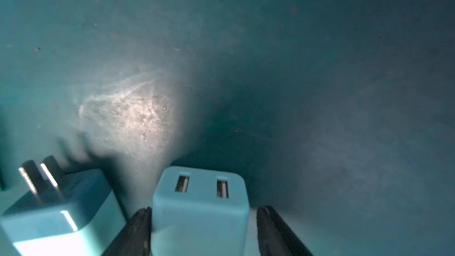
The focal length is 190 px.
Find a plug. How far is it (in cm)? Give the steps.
Pixel: (201, 209)
Endpoints: (152, 225), (245, 236)
Apparent size = sqrt((245 - 152)**2 + (236 - 225)**2) = 94 px
Actual size ~ 3.9 cm
Depth = focal length * actual size / apparent size = 190 * 3.9 / 94 = 7.9 cm
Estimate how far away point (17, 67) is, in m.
0.093
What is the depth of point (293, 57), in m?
0.083
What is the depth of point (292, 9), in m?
0.078
